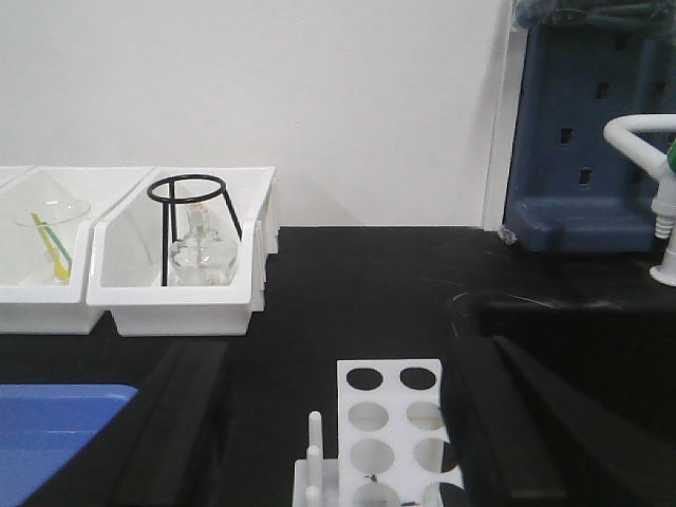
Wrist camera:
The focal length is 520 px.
Query: The surface at x=319, y=126 or the surface at x=496, y=313, which one's closer?
Result: Looking at the surface at x=496, y=313 and the surface at x=319, y=126, the camera sits closer to the surface at x=496, y=313.
Query: How far would I have to move to get from the surface at x=319, y=126 to the surface at x=220, y=277 in a straight line?
Result: The distance of the surface at x=319, y=126 from the surface at x=220, y=277 is about 10.0 inches.
Query: Is the surface at x=341, y=317 nearer to the camera than the surface at x=165, y=94, or the other way round?
Result: Comparing how far the surface at x=165, y=94 and the surface at x=341, y=317 are from the camera, the nearer is the surface at x=341, y=317.
Query: Which lies at a shorter distance from the camera: the surface at x=220, y=277 or the surface at x=581, y=408?
Result: In the depth comparison of the surface at x=220, y=277 and the surface at x=581, y=408, the closer one is the surface at x=581, y=408.
Query: In this picture, how far from the camera is the surface at x=17, y=208?
Result: Looking through the camera, the surface at x=17, y=208 is about 24.2 inches away.
